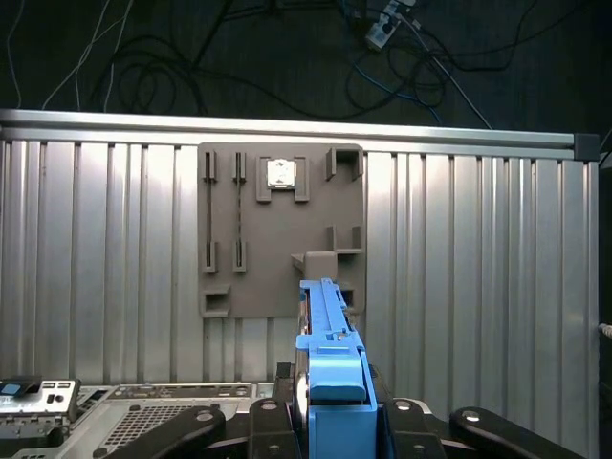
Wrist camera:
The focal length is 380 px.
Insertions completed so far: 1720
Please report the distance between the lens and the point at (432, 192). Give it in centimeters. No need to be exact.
50
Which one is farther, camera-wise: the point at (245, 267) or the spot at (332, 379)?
point at (245, 267)
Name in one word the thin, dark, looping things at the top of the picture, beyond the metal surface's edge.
Cables
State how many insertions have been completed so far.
So far, 1720 insertions have been completed.
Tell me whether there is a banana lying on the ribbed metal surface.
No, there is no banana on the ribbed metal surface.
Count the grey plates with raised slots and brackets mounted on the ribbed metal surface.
There is one such grey plate.
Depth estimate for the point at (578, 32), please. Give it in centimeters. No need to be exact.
142
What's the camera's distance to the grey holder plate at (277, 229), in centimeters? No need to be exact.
47
